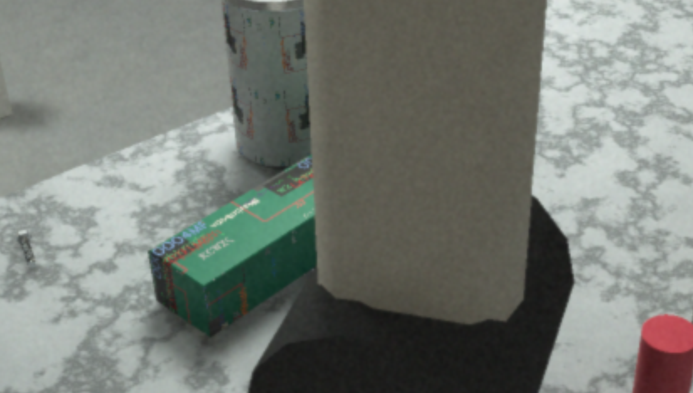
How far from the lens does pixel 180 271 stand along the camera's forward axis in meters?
0.660

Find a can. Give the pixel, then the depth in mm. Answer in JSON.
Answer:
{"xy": [267, 61], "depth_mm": 746}

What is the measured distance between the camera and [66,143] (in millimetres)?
1985

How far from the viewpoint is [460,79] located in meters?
0.377

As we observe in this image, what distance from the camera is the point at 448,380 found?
42.2 centimetres

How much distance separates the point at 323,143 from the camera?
41.7cm

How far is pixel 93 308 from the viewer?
0.696 m

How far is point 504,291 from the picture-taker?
17.47 inches

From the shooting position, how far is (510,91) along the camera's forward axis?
390 millimetres
